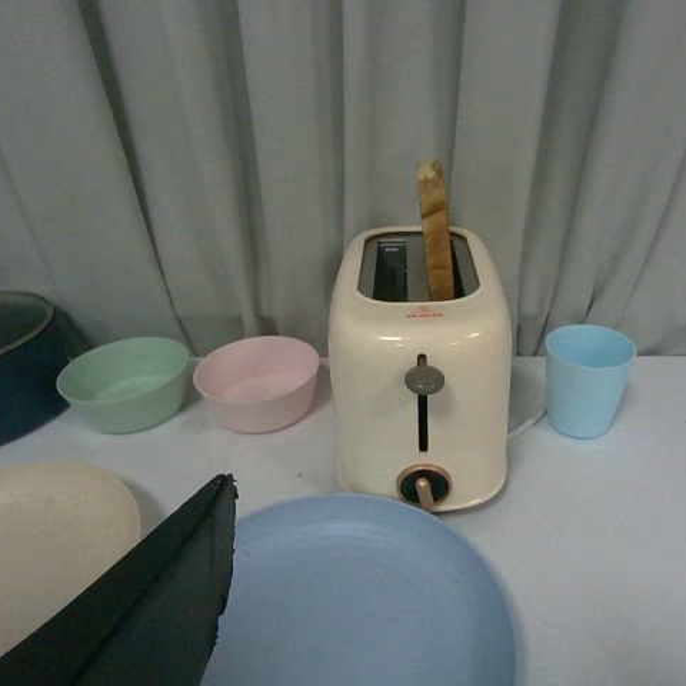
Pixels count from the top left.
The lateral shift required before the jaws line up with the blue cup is 0.151 m to the right.
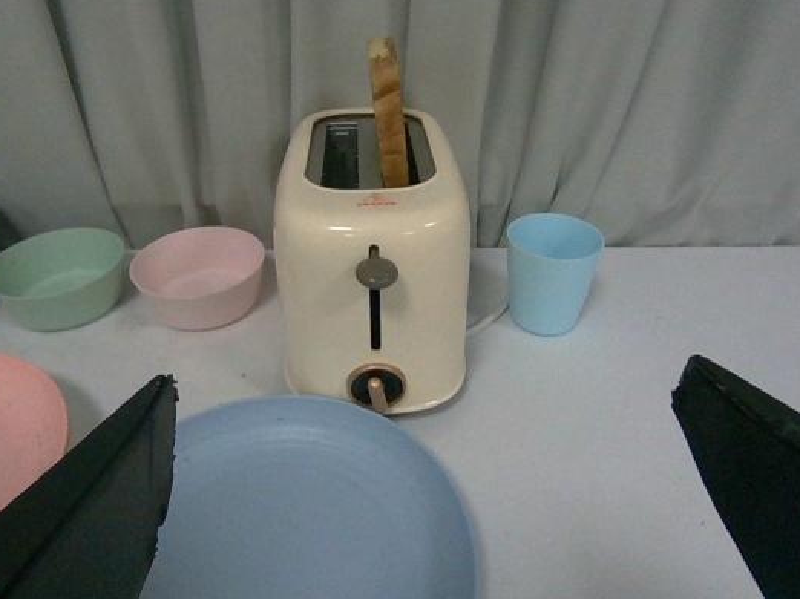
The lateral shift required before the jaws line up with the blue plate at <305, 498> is 0.037 m to the left.
